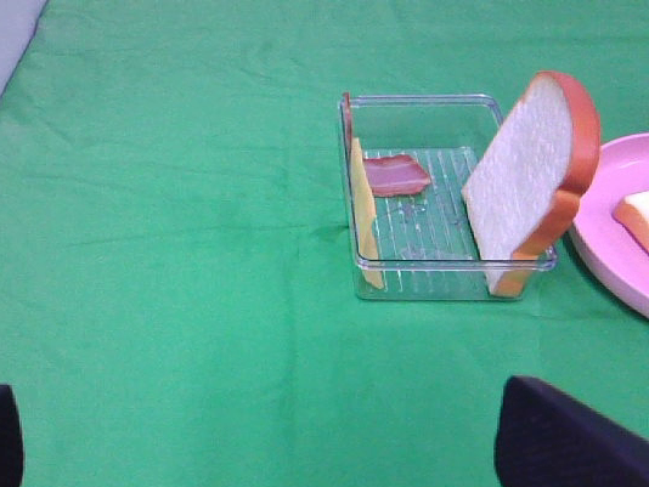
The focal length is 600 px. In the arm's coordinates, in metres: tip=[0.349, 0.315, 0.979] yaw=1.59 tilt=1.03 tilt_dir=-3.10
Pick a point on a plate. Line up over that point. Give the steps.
Plate: at (604, 243)
Going straight down, the gripper lands: below the picture
Offset right in the picture ~ 0.263 m
Offset up in the picture ~ 0.247 m
Picture right, in the arm's axes = (cos(yaw), sin(yaw)) = (cos(1.59), sin(1.59)) = (-0.019, 1.000)
Picture up, in the arm's axes = (-sin(yaw), cos(yaw)) = (-1.000, -0.019)
Move = offset right * picture right + offset up * picture up = 0.263 * (-0.019, 1.000) + 0.247 * (-1.000, -0.019) = (-0.252, 0.258) m
New position = tip + move = (0.349, 0.315) + (-0.252, 0.258) = (0.097, 0.573) m
Length of the move = sqrt((-0.252)**2 + 0.258**2) = 0.361 m
Lined up before moving (within 0.02 m)? 0.361 >= 0.02, so no
